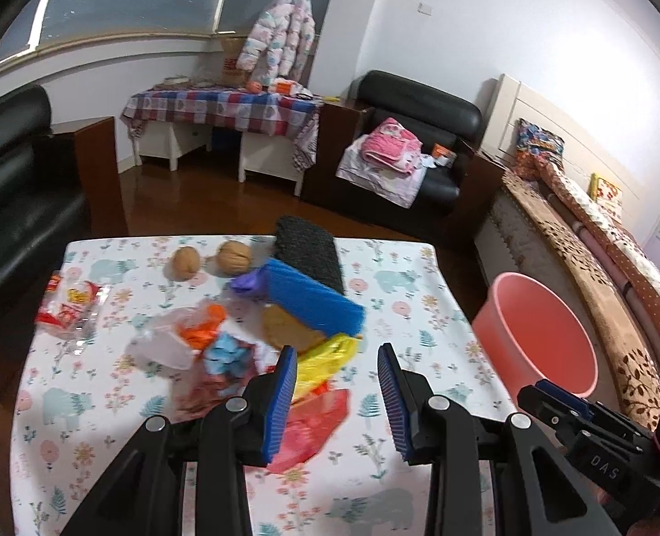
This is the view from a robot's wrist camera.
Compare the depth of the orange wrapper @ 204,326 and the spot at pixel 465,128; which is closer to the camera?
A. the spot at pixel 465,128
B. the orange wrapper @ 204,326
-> B.
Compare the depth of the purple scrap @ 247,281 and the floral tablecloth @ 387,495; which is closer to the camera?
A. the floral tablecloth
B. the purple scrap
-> A.
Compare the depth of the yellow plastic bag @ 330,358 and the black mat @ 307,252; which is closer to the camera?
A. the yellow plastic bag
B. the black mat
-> A.
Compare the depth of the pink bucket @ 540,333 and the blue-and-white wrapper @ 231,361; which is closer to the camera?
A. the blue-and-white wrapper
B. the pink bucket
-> A.
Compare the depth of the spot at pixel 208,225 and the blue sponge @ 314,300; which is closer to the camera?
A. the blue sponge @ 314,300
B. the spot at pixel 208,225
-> A.
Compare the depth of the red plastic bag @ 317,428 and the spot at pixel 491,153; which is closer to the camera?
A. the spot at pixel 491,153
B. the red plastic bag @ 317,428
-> B.
